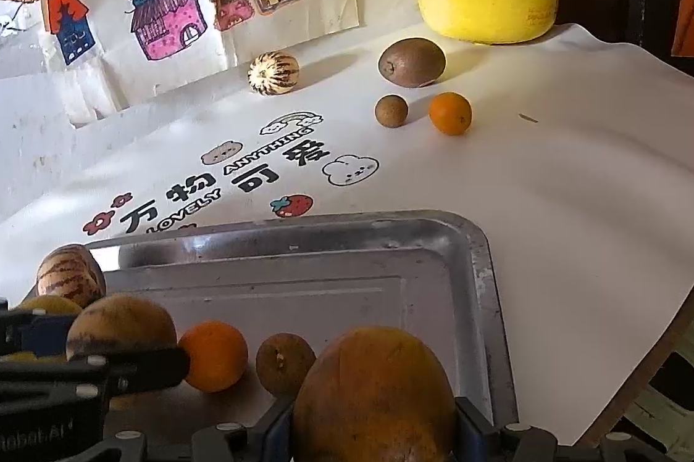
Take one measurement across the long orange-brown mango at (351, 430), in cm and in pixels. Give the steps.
Real size ≈ 4.3 cm
Endpoints: (293, 430), (454, 430)
Size in pixels = 454 − 293 = 161 px
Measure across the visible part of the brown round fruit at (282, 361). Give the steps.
Real size ≈ 2.7 cm
Endpoints: (267, 391), (297, 335)
Size in pixels = √((297 − 267)² + (391 − 335)²) = 64 px
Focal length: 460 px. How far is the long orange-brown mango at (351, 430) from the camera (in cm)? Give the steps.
Depth = focal length × real size ÷ size in pixels = 460 × 4.3 ÷ 161 = 12.3 cm
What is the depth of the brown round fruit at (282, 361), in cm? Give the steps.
Depth = focal length × real size ÷ size in pixels = 460 × 2.7 ÷ 64 = 19.4 cm
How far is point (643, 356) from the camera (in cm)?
19.2
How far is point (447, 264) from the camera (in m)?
0.25
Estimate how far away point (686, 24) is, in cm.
60.8
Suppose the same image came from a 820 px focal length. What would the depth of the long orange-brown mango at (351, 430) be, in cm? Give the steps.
Depth = focal length × real size ÷ size in pixels = 820 × 4.3 ÷ 161 = 21.9 cm
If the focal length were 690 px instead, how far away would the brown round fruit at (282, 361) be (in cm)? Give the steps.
Depth = focal length × real size ÷ size in pixels = 690 × 2.7 ÷ 64 = 29.1 cm
